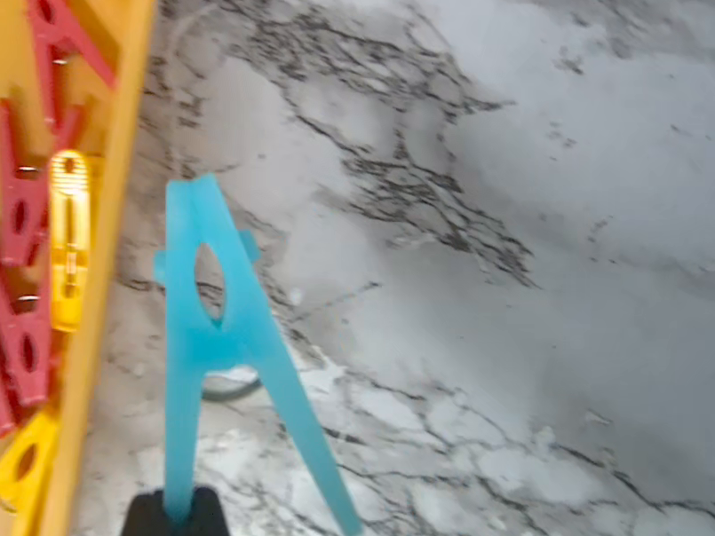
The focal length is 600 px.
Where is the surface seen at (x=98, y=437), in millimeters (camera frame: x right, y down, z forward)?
(-87, 54, 192)

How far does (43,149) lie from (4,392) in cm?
7.9

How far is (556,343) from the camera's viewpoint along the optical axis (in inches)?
8.78

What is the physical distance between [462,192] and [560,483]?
88mm

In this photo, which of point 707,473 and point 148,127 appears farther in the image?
point 707,473

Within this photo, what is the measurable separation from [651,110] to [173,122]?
0.162 metres

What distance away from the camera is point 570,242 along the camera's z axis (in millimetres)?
226

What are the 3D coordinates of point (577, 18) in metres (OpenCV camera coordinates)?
(0.072, -0.083, 0.233)

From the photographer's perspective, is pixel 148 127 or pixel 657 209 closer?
pixel 148 127

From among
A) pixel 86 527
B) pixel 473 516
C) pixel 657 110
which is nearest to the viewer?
pixel 86 527

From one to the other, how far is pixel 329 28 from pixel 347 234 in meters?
0.070

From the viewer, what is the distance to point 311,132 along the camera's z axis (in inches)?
8.35

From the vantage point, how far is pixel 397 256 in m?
0.215

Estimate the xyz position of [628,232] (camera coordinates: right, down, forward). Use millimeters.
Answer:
(82, -13, 230)

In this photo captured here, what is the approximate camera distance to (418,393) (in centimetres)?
21.3

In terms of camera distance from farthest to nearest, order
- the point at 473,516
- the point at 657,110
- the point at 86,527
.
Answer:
the point at 657,110 → the point at 473,516 → the point at 86,527

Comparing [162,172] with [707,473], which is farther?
[707,473]

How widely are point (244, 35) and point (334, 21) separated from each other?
1.28 inches

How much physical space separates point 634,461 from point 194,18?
0.196 metres

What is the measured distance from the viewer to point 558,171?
0.227 meters

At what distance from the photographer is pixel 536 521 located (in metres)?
0.218

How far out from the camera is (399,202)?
8.52 inches

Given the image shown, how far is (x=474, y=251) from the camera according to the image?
8.67 inches
